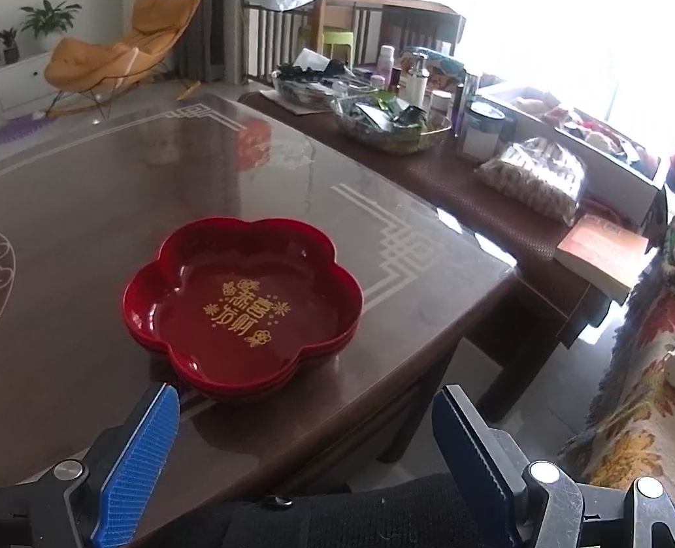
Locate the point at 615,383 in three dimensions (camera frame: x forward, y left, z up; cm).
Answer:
(61.4, -53.3, -20.0)

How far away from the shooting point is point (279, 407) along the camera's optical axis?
0.282 m

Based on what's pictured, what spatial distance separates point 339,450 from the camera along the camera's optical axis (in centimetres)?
31.3

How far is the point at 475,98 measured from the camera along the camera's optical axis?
846 mm

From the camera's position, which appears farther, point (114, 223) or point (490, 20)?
point (490, 20)

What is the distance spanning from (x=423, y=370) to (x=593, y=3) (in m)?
3.016

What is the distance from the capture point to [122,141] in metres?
0.590

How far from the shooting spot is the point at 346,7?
2.375m

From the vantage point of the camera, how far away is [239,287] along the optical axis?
13.44 inches

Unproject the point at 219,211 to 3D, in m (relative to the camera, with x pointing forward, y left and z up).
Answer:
(0.456, 0.138, 0.074)

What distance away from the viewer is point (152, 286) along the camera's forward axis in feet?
0.997

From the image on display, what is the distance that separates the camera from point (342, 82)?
936mm

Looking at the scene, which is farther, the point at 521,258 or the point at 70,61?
the point at 70,61

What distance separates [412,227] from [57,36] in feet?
9.500

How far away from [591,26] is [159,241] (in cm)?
302.9

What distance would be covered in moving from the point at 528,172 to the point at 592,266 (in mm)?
226
